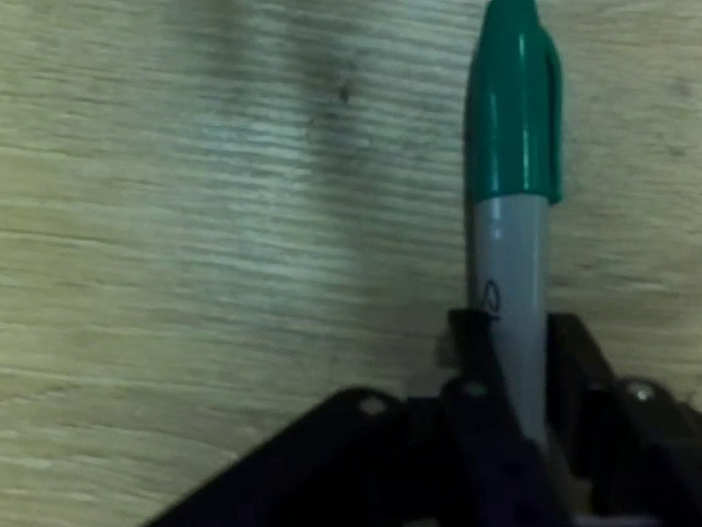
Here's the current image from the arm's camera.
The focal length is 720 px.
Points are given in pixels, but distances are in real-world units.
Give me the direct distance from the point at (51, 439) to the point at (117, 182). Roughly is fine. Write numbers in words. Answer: Seven centimetres
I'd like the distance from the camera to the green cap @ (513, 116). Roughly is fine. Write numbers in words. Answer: Seventeen centimetres
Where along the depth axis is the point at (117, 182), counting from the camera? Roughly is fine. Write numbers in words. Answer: Nineteen centimetres
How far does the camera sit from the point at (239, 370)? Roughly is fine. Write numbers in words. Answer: Eighteen centimetres
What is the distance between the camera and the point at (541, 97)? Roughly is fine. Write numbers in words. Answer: Seventeen centimetres
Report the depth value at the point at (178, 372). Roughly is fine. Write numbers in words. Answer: Eighteen centimetres
